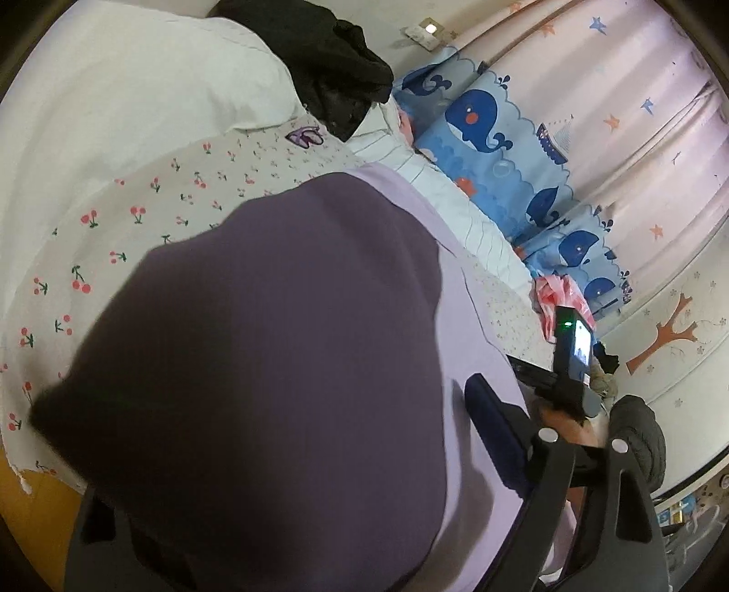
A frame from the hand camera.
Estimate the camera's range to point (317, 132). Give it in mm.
519 mm
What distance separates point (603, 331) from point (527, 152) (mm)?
1308 mm
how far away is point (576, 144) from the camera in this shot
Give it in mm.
785 mm
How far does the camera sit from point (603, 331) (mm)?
1358 mm
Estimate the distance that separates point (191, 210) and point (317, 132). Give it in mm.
439 mm
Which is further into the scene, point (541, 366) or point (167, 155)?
point (541, 366)
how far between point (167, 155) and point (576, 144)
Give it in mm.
1343 mm
